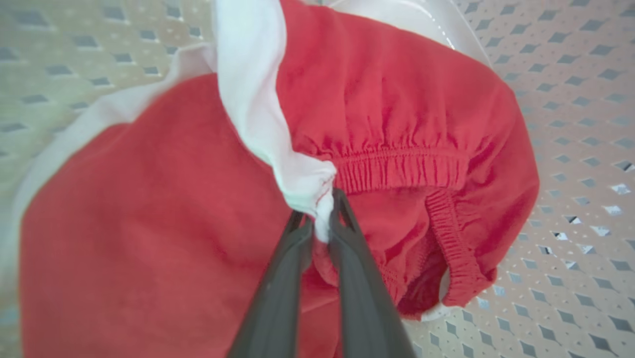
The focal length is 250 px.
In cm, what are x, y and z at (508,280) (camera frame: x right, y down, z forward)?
(11.9, 6.4, 15.0)

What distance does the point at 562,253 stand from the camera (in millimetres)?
128

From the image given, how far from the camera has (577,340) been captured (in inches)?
4.35

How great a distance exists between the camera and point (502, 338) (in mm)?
138

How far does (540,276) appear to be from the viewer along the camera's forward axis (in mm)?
136

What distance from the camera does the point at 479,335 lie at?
0.485 feet

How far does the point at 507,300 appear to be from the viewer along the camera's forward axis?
0.480 ft

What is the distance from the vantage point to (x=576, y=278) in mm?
120

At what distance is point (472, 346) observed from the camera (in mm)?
147

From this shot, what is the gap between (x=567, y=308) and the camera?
11.9 centimetres
